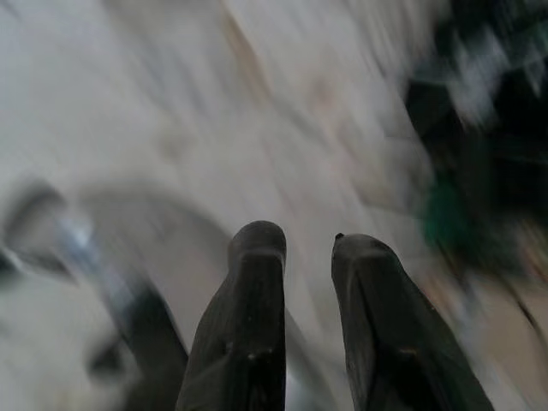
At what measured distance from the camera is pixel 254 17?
1.023 m

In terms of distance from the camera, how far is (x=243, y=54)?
99.2 cm

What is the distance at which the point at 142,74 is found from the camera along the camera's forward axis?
80.5 cm

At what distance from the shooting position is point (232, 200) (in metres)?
0.944

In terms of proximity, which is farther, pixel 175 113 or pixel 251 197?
pixel 251 197

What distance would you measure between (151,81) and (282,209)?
0.509 meters

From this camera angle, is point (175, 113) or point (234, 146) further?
point (234, 146)

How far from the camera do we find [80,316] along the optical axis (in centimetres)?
66.6

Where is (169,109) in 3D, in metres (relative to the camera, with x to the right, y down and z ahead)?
(-0.264, -0.237, 0.841)

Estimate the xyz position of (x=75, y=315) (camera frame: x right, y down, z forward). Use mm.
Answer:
(-388, 209, 663)

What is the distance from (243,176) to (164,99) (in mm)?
285

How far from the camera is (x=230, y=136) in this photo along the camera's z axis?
0.951 metres

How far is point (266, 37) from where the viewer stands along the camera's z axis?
41.45 inches

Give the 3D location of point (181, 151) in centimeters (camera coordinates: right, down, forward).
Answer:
(-23.6, -13.7, 85.7)

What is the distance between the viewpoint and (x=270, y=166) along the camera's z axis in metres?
1.046

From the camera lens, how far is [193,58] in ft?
2.914

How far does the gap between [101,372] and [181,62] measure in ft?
2.384

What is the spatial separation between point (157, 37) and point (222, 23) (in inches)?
8.00

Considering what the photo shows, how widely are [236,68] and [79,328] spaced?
2.443ft

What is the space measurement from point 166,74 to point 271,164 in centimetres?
38.4
